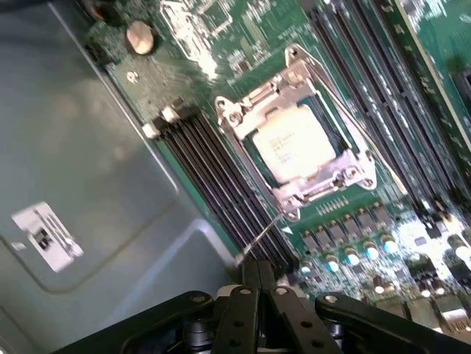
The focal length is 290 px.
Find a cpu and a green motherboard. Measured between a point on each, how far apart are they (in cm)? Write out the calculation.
Cpu: pixel (295, 144), depth ≈ 18.7 cm
Green motherboard: pixel (369, 213), depth ≈ 19.3 cm
Offset in the image plane ≈ 6.8 cm
Depth offset = 19.3 − 18.7 = 0.6 cm
Straight-line distance = √(offset in the image plane² + depth offset²) = √(6.8² + 0.6²) = 6.8 cm
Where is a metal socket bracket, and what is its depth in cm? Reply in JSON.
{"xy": [291, 74], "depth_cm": 17.4}
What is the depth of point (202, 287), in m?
0.20
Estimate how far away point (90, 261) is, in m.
0.14
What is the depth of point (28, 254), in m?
0.12
